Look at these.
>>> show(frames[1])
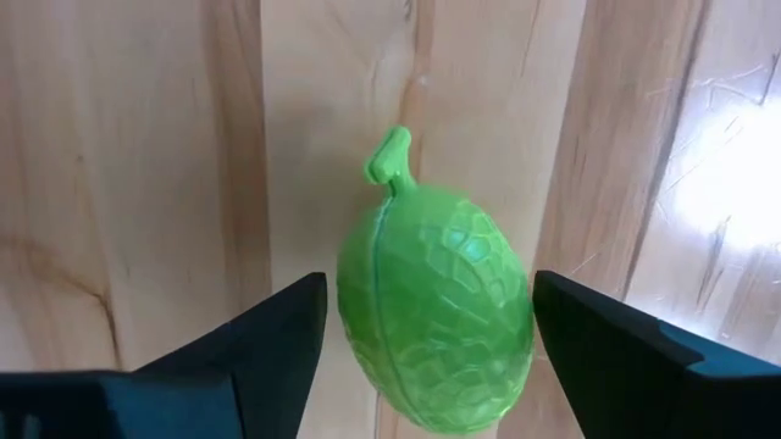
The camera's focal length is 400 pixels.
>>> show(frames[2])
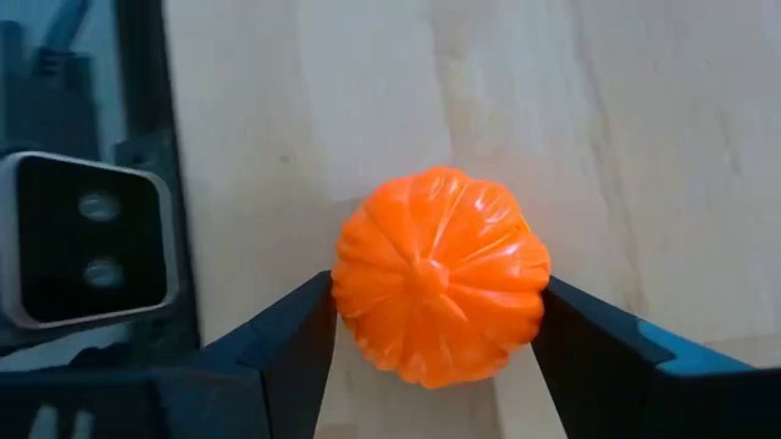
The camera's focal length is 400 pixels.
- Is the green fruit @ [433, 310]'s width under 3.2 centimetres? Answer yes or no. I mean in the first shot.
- No
